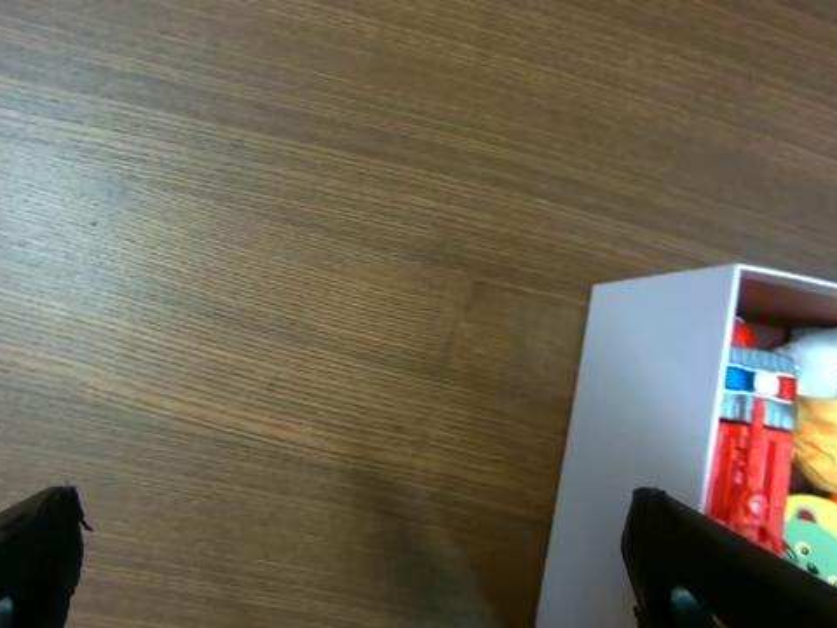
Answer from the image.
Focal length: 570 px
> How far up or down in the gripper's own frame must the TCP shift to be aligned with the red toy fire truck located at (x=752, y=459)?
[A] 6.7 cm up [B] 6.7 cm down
B
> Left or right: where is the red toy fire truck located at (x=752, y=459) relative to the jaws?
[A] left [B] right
B
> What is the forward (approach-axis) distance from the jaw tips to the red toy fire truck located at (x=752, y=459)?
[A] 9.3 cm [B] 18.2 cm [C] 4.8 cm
A
